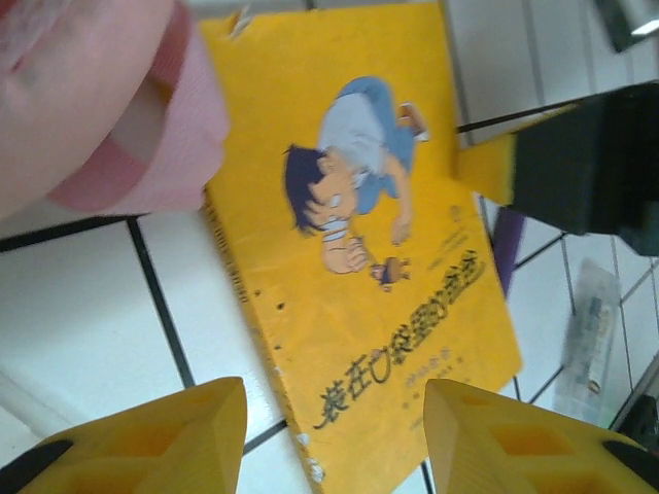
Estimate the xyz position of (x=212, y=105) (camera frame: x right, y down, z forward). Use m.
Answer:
(-0.037, -0.046, 0.129)

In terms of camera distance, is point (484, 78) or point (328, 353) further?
point (484, 78)

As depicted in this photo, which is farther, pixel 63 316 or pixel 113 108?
pixel 63 316

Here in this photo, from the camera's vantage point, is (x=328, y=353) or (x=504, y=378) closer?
(x=328, y=353)

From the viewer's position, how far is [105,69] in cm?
8.6

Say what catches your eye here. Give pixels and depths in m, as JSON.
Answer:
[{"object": "book", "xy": [381, 257], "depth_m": 0.188}]

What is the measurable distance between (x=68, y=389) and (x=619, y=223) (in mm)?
224

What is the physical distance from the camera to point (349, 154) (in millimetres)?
176

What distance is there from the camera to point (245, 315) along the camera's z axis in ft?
0.517

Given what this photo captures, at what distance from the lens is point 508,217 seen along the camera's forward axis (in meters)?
0.262

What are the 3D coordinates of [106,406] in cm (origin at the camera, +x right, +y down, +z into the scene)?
(-7.2, 5.1, 13.1)

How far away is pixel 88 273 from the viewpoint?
0.128 metres

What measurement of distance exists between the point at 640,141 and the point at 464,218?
0.083 meters

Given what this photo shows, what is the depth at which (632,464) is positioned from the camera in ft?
0.192

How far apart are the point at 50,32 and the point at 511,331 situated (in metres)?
0.250

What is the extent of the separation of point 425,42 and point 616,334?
0.352 m

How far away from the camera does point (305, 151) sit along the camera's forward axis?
0.163m

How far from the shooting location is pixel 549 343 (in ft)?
1.013
